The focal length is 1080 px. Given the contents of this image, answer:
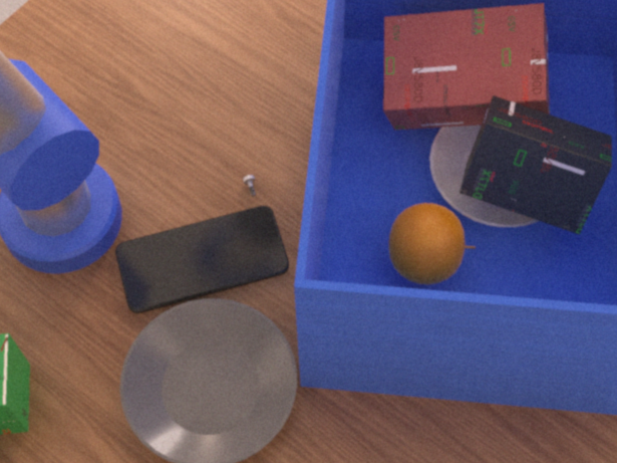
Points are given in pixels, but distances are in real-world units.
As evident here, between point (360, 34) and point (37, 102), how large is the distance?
40.7 cm

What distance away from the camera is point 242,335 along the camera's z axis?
39.59 inches

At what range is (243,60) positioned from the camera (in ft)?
3.80

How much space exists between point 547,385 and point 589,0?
0.40 metres

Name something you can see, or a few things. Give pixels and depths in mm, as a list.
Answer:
- box [464, 64]: 1034 mm
- phone [201, 259]: 1043 mm
- plate [208, 383]: 991 mm

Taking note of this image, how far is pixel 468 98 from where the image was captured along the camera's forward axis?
3.362ft

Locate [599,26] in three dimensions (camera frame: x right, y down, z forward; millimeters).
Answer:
(298, -210, 1108)

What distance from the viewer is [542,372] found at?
2.952 feet

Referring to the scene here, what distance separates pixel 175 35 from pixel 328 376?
1.427 ft

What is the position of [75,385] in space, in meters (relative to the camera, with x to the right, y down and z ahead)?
(-0.213, 0.140, 0.996)

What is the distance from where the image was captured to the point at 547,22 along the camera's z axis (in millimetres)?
1111

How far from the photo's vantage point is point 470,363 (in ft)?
2.95

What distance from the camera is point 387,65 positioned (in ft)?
3.46

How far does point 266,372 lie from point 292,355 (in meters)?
0.03

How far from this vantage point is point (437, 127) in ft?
3.57
